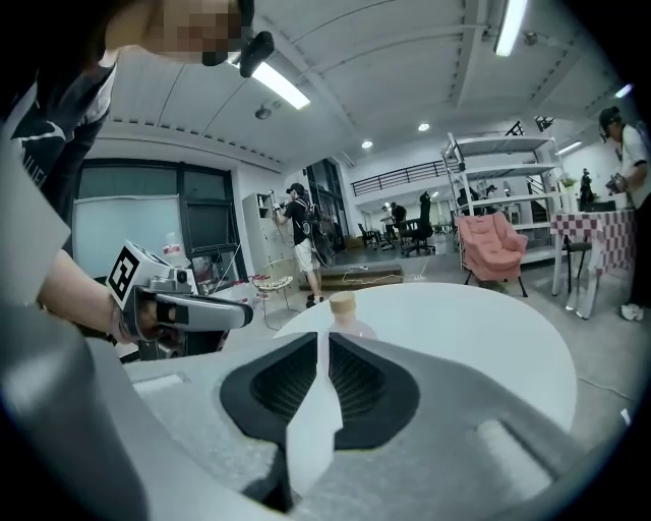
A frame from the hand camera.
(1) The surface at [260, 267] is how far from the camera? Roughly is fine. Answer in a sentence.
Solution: The surface at [260, 267] has a depth from the camera of 2.5 m.
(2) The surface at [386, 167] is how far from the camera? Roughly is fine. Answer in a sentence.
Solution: The surface at [386, 167] has a depth from the camera of 5.0 m.
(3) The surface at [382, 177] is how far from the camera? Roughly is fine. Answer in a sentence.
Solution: The surface at [382, 177] has a depth from the camera of 5.1 m.
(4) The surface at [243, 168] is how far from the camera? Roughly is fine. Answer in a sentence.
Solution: The surface at [243, 168] has a depth from the camera of 2.5 m.
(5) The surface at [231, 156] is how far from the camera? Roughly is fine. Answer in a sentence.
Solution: The surface at [231, 156] has a depth from the camera of 2.2 m.
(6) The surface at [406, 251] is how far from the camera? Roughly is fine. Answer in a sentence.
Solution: The surface at [406, 251] has a depth from the camera of 2.8 m.
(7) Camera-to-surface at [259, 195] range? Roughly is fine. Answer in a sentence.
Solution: The range from the camera to the surface at [259, 195] is 2.4 m.
